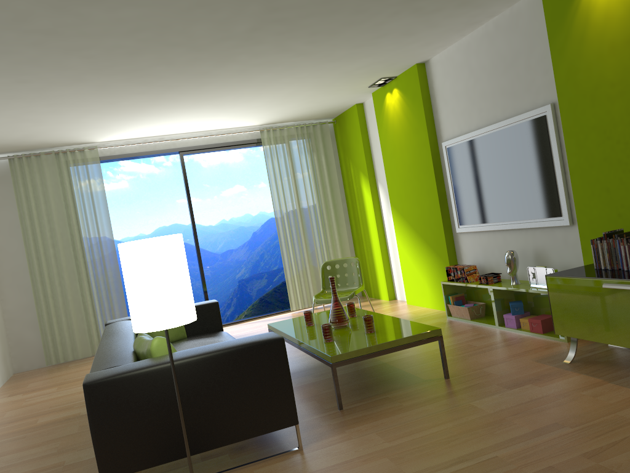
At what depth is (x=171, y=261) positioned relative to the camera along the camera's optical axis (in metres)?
2.36

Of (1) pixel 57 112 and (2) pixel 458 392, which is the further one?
(1) pixel 57 112

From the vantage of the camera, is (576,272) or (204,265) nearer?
(576,272)

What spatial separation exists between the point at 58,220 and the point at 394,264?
424 cm

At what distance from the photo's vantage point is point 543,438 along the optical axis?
2589 millimetres

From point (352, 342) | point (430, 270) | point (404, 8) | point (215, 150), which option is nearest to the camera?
point (352, 342)

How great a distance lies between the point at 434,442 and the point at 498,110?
3.09 metres

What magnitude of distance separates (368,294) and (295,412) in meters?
5.01

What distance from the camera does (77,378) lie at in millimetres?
5718

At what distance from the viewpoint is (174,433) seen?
106 inches

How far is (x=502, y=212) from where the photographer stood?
4867 millimetres

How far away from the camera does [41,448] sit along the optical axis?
369 cm

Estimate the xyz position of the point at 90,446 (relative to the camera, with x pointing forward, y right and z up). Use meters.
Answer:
(3.55, -1.46, -1.37)

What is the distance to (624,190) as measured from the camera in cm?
357

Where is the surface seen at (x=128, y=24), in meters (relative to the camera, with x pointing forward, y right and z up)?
(3.48, -1.19, 1.35)

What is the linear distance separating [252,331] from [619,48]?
15.9 feet

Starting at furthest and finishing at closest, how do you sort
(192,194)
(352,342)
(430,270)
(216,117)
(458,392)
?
(192,194), (216,117), (430,270), (352,342), (458,392)

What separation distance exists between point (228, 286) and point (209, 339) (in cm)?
913

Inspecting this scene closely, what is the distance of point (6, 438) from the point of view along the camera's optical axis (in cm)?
403

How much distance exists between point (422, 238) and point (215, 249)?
8.29 meters

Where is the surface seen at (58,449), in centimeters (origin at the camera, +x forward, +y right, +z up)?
(360, -169, -140)

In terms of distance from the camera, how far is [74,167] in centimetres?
678

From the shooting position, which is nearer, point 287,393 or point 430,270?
point 287,393
